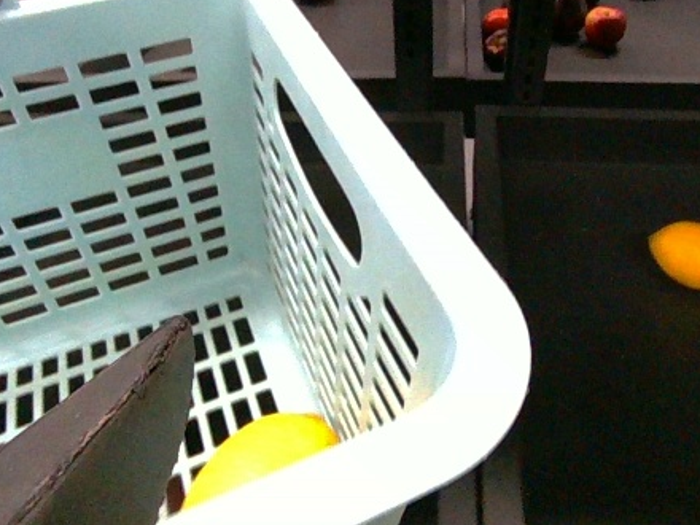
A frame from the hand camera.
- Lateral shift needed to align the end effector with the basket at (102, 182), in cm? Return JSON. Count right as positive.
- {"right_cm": -16.6}
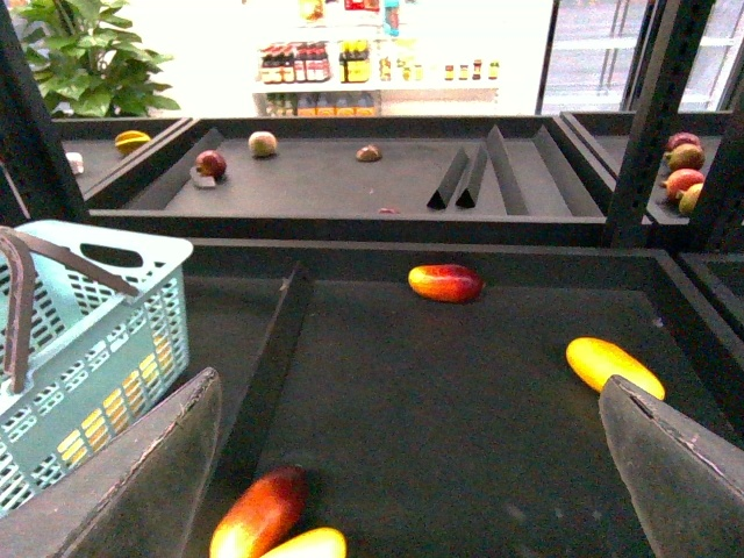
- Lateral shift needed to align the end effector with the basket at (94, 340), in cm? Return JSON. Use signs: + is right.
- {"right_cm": -27.5}
